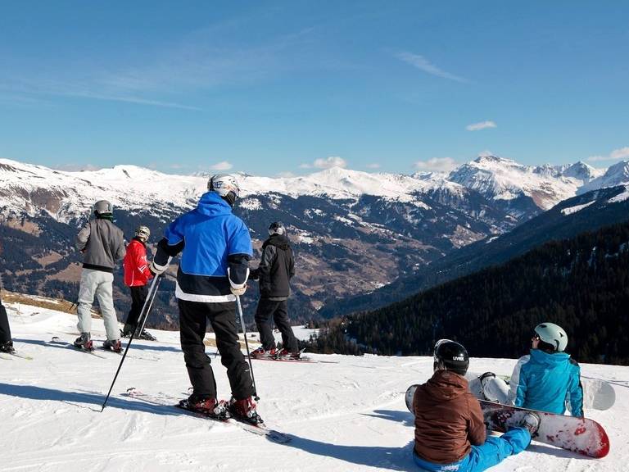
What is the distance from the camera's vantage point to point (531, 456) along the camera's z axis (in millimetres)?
6398

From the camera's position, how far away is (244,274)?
6.52 m

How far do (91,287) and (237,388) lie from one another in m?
6.37

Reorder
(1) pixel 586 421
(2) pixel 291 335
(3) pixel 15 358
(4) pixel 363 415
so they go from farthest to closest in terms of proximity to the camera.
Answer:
1. (2) pixel 291 335
2. (3) pixel 15 358
3. (4) pixel 363 415
4. (1) pixel 586 421

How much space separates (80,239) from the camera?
37.4 feet

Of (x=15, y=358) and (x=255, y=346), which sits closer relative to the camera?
(x=15, y=358)

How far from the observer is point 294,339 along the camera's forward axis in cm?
1390

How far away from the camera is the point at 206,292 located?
661 cm

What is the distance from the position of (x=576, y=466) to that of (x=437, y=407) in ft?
6.76

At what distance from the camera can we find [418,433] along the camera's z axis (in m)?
5.78

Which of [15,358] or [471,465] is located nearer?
[471,465]

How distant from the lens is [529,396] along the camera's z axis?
7.40 m

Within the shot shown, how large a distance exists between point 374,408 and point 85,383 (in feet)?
16.7

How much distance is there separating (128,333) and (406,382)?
987 cm

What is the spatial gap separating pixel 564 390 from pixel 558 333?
2.67 feet

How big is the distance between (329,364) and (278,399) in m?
5.24

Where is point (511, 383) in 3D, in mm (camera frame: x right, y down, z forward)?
(2911, 2196, 7739)

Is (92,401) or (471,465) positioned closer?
(471,465)

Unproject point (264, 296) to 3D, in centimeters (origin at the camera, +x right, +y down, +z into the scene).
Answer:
(-125, 148, 1247)

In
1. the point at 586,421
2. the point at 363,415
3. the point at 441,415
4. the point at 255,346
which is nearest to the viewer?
the point at 441,415

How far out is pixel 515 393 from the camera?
24.7ft

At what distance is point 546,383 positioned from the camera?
7267 millimetres

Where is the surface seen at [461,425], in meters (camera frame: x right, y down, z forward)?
(1.57, 2.03, 5.55)
